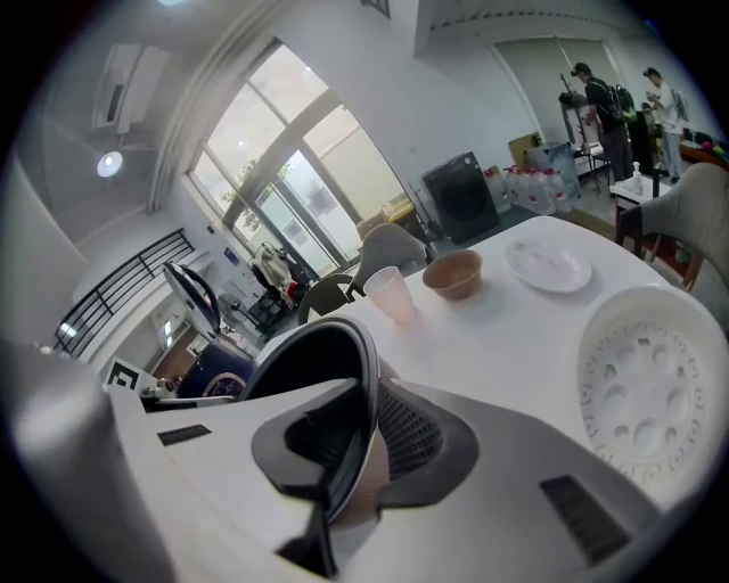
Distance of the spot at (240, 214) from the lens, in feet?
The depth is 11.3 ft.
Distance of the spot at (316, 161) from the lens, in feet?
The depth is 8.6 ft.
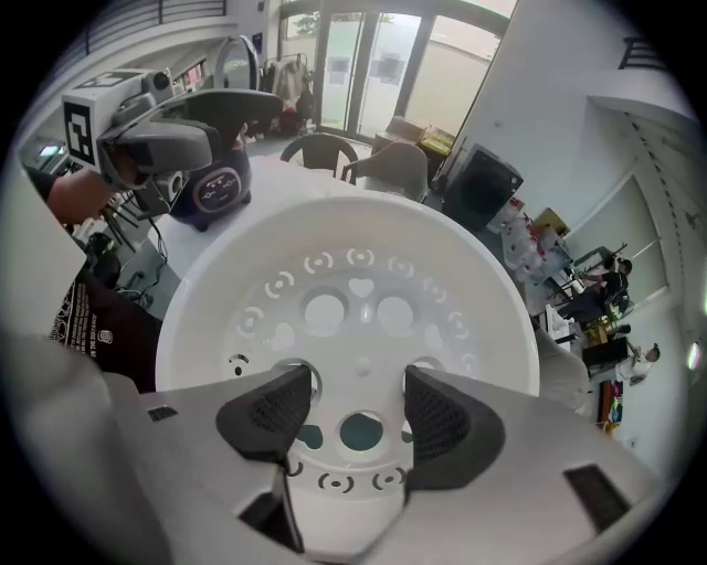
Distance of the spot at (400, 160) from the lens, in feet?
The depth is 3.0 ft.
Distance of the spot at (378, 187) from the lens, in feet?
The depth is 3.5 ft.
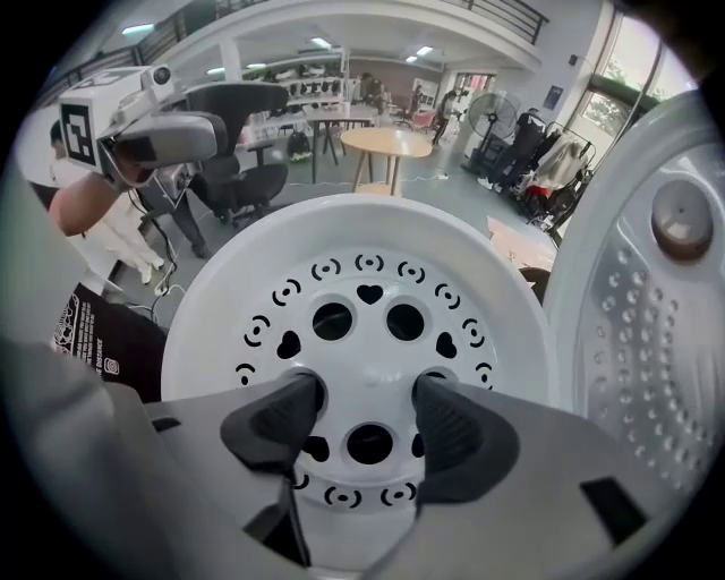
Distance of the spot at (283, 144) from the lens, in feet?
The depth is 7.2 ft.
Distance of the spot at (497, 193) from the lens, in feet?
The depth is 8.5 ft.
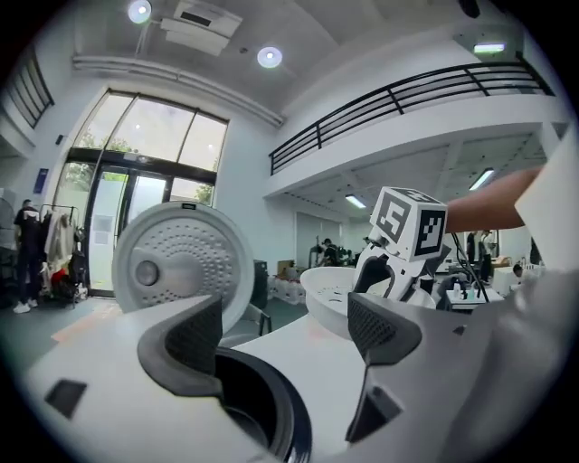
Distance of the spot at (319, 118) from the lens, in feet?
The depth is 9.3 ft.
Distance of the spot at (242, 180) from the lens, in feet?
The depth is 11.3 ft.
